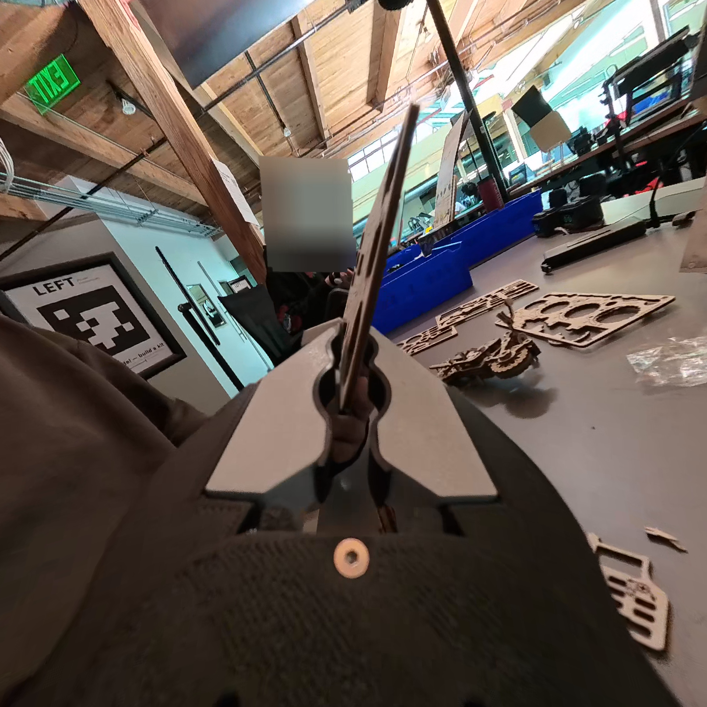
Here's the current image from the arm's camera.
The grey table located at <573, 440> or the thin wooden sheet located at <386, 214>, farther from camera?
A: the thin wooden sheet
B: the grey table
B
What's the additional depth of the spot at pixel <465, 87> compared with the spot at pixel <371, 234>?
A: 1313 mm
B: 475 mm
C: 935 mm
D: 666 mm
A
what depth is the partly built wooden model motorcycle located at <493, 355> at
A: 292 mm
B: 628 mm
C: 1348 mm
A
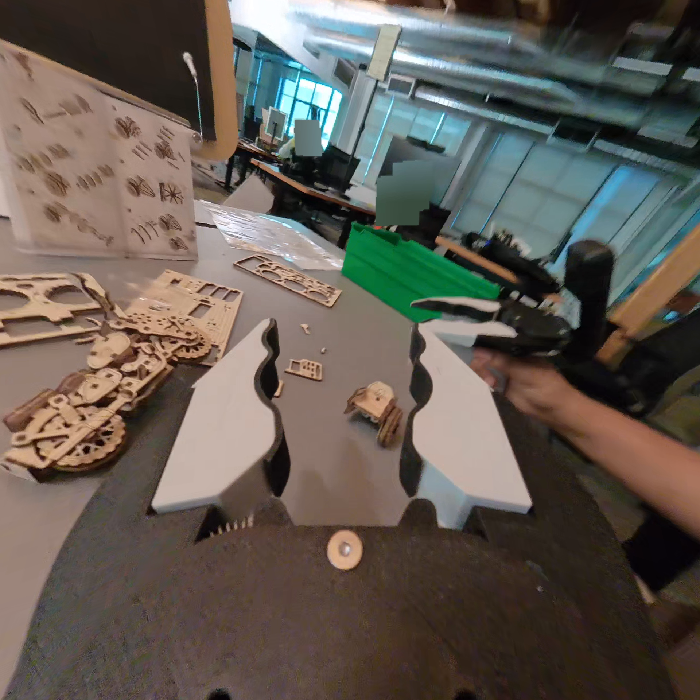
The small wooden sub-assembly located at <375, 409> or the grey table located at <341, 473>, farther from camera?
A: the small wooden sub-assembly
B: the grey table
A
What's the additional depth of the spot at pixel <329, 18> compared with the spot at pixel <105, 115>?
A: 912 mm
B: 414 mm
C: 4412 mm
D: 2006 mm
C
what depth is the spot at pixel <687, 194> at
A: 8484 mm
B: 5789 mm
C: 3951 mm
C
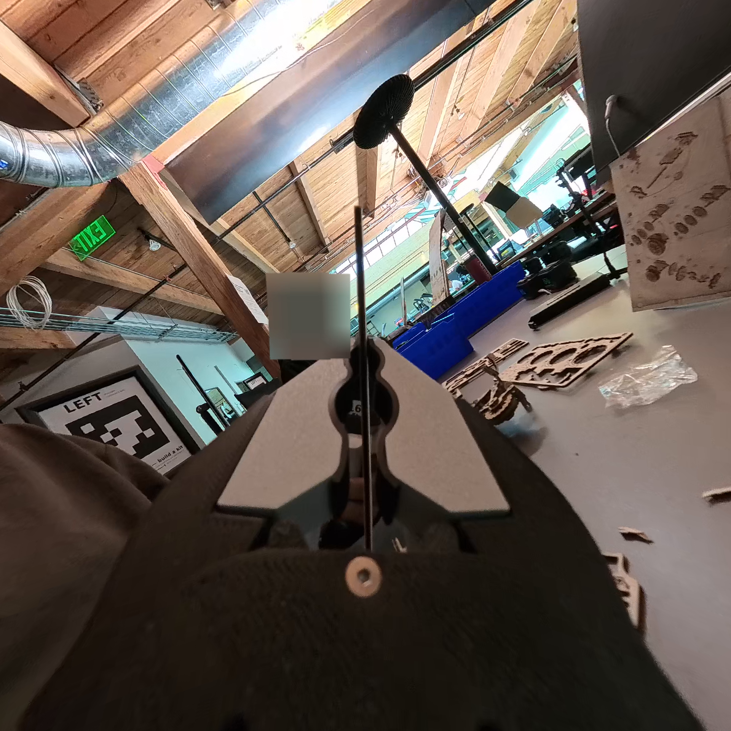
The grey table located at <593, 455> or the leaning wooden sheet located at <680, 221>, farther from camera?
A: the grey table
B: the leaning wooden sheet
B
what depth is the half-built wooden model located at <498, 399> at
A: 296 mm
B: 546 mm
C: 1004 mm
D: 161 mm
A
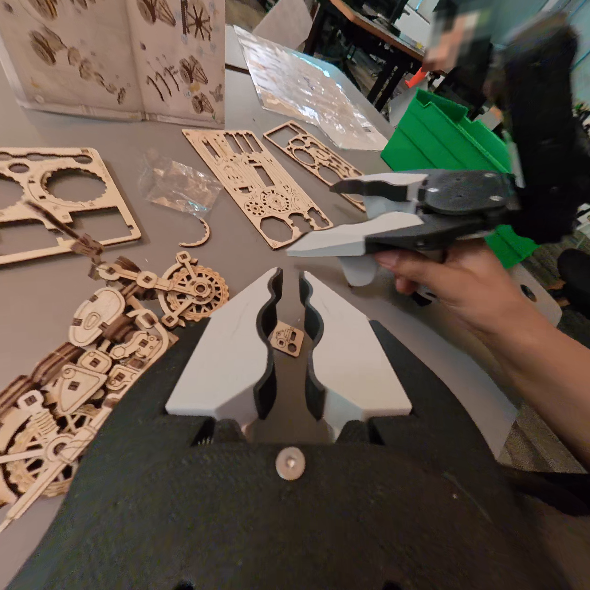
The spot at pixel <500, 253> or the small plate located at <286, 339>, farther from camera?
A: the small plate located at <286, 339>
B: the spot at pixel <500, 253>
B
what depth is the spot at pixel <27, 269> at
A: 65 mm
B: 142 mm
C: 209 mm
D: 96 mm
B
